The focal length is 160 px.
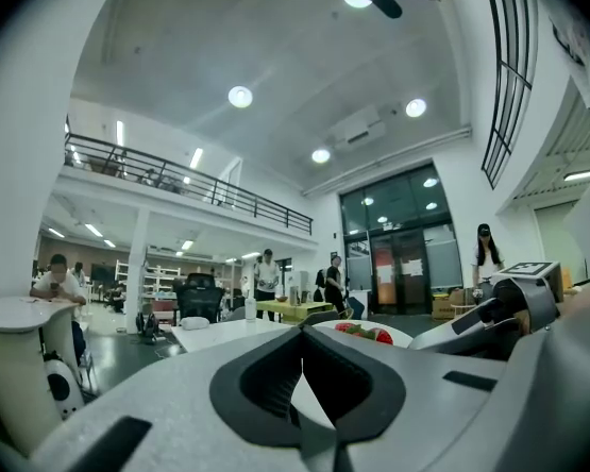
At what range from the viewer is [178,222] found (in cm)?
329.2

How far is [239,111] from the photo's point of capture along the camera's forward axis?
3775 mm

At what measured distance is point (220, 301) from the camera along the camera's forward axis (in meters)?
1.708

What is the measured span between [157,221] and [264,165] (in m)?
3.780

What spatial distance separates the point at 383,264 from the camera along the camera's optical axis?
15.694ft

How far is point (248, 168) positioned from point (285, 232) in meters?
2.457

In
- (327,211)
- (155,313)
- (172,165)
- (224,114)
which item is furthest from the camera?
(327,211)

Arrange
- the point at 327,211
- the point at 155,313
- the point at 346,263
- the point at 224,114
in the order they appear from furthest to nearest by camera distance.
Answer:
1. the point at 327,211
2. the point at 346,263
3. the point at 224,114
4. the point at 155,313

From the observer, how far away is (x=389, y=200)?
5106 millimetres

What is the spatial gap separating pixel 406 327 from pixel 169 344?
4759 mm

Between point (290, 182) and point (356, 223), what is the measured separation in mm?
3012

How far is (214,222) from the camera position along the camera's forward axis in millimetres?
3587

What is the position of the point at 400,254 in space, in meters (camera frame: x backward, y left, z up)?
(-4.494, -3.297, -0.544)

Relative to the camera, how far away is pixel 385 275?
15.255 ft

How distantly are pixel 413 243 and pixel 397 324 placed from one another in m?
2.477

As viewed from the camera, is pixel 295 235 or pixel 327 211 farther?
pixel 327 211

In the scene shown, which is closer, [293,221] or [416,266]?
[416,266]

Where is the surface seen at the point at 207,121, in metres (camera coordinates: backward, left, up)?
(-3.705, 2.411, 3.232)

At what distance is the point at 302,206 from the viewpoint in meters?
6.717

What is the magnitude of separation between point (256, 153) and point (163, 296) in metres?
4.980

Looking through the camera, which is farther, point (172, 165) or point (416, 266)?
point (416, 266)

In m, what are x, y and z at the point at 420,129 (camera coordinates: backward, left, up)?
(-3.856, -3.940, 3.477)

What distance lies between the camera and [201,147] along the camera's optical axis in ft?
16.314
